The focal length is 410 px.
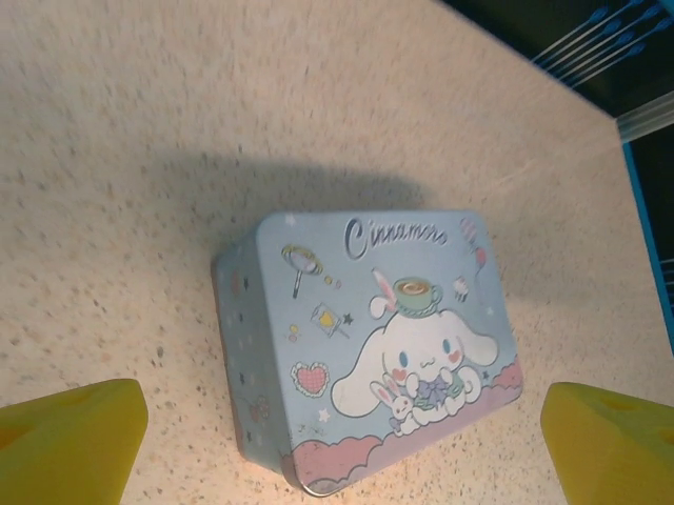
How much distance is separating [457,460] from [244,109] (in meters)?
0.311

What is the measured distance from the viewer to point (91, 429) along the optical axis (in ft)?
0.247

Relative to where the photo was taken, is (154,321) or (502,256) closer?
(154,321)

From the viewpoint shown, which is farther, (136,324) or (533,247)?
(533,247)

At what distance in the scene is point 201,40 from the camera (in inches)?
11.25

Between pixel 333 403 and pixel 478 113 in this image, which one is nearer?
pixel 333 403

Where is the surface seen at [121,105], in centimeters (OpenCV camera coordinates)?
(-12.9, -8.8, 24.4)

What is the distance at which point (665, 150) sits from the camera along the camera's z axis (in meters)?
0.703

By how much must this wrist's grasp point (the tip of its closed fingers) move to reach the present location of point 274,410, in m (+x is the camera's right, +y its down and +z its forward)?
(-0.029, 0.037, 0.091)

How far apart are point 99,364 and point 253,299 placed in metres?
0.088

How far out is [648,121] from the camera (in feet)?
2.312

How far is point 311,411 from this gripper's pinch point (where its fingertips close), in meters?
0.095

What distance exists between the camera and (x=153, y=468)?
206mm

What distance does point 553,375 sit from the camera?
0.417 meters

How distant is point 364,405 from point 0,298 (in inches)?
7.05

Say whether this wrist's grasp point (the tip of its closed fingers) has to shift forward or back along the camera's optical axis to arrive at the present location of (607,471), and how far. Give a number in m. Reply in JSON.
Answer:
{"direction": "back", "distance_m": 0.021}

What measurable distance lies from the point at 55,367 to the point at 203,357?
71mm

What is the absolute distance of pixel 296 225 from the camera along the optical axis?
0.200 metres

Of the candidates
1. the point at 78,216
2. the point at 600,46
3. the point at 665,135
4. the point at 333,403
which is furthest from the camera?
the point at 665,135

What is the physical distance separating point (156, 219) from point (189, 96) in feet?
0.295

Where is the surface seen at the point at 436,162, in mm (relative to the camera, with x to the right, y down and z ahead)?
(97, -87, 398)

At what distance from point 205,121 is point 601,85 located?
67.0cm

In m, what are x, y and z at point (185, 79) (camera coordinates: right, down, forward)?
(-0.101, -0.115, 0.271)

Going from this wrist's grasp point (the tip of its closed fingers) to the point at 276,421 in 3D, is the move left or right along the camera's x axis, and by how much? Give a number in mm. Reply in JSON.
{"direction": "left", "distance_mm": 28}

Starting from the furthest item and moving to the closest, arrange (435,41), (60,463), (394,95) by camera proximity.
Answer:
(435,41) → (394,95) → (60,463)

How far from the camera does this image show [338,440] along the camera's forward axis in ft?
0.605

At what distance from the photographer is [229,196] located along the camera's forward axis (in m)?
0.268
